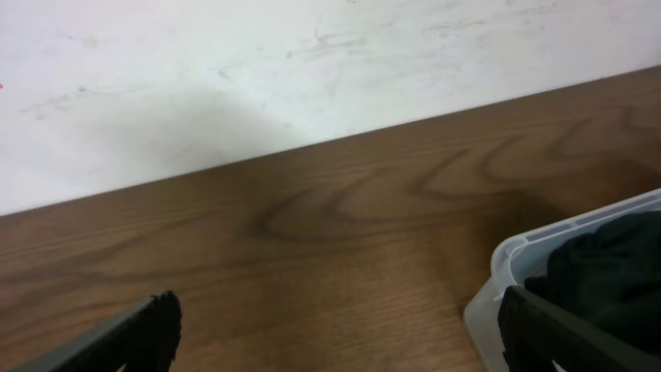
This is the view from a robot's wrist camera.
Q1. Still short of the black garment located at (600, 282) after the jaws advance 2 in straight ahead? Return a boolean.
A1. true

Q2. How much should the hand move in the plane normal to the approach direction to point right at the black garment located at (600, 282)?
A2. 7.7 in right, then 3.8 in down

